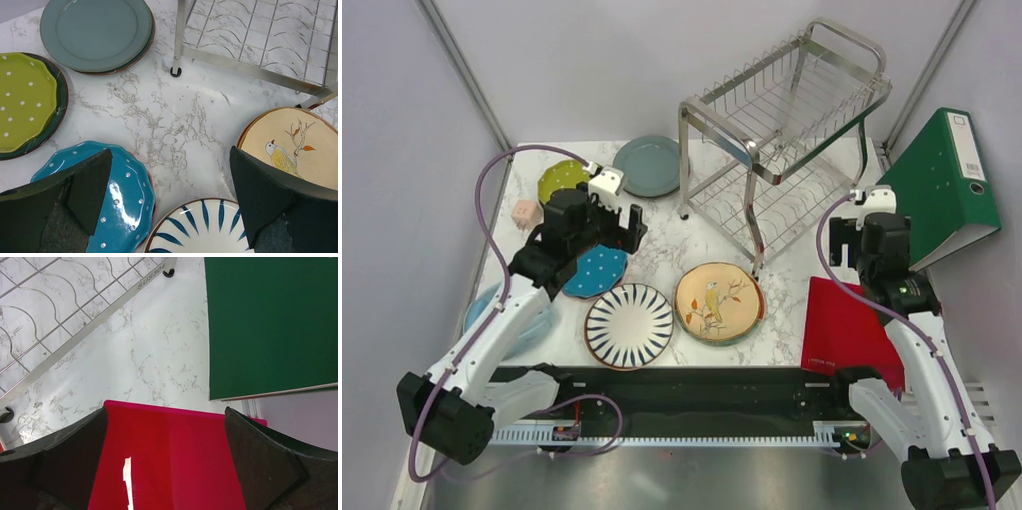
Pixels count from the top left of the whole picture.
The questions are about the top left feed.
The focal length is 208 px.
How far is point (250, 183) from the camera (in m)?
0.109
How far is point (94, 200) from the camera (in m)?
0.116
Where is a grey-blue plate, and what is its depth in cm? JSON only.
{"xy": [95, 31], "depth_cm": 42.4}
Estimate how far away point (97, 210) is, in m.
0.121
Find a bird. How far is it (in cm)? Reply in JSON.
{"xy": [278, 157], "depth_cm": 36.0}
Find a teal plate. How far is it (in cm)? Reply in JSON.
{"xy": [124, 200], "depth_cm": 33.6}
